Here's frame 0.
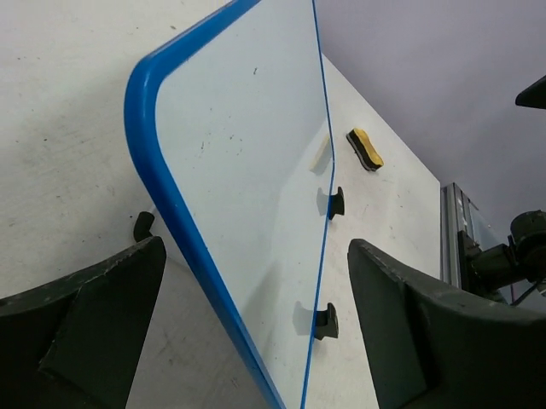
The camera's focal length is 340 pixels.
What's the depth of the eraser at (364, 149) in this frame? 20.3 in
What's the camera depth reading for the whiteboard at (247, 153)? 5.4 in
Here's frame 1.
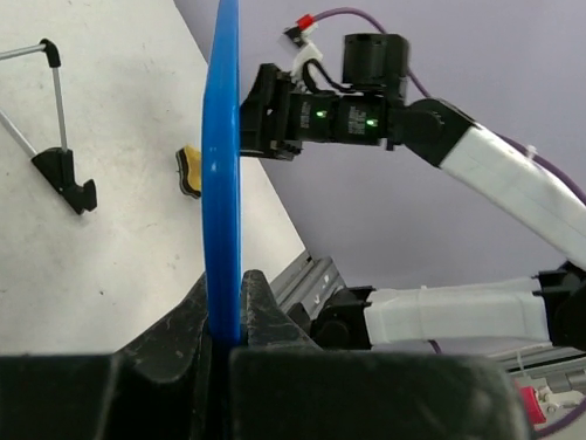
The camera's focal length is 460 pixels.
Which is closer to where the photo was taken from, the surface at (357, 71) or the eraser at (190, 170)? the surface at (357, 71)
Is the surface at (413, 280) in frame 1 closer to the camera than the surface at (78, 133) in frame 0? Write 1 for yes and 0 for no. 0
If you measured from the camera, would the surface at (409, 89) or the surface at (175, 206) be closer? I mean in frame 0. the surface at (175, 206)
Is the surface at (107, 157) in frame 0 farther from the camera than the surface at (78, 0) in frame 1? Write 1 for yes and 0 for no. 0
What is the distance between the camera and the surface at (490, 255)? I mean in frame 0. 21.0 in
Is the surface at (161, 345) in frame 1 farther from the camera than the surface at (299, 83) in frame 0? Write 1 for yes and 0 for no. 0
